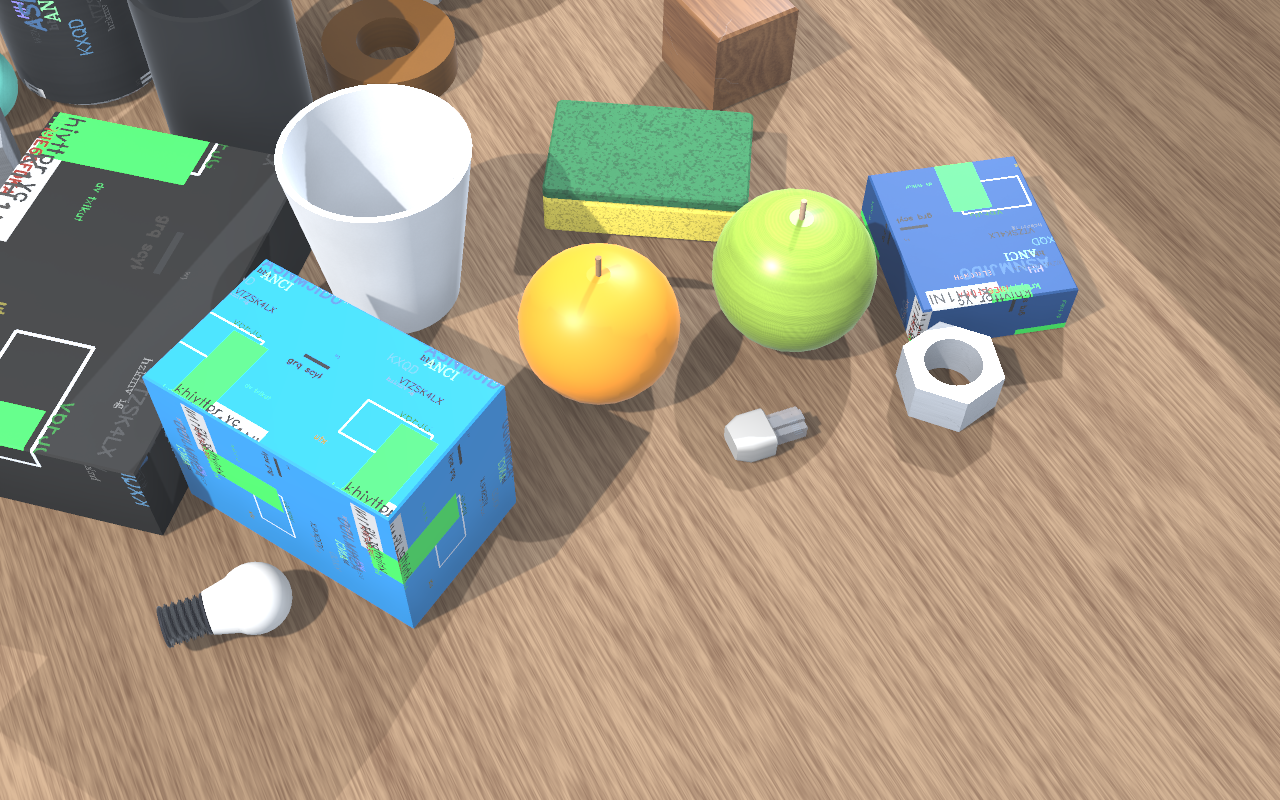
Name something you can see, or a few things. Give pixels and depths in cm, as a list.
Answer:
- cup (376,176): 65.7 cm

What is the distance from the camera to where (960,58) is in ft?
2.524

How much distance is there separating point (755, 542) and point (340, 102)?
0.253 metres

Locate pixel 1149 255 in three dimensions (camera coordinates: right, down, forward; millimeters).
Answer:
(237, -67, 690)

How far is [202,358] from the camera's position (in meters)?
0.545

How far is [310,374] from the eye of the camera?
0.542 m

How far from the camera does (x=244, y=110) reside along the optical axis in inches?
26.97

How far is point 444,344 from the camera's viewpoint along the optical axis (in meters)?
0.653

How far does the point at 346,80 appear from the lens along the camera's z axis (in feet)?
2.393

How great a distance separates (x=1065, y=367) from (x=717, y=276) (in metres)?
0.160

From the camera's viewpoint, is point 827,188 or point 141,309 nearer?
point 141,309

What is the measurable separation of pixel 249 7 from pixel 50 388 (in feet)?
0.621

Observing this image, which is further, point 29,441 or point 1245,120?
point 1245,120

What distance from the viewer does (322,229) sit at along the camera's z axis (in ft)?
1.944

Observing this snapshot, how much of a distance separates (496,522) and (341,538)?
7.3 cm

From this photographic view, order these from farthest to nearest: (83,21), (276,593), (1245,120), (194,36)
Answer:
1. (1245,120)
2. (83,21)
3. (194,36)
4. (276,593)

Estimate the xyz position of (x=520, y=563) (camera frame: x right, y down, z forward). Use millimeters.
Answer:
(-47, 65, 589)

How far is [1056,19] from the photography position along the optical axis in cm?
78.9
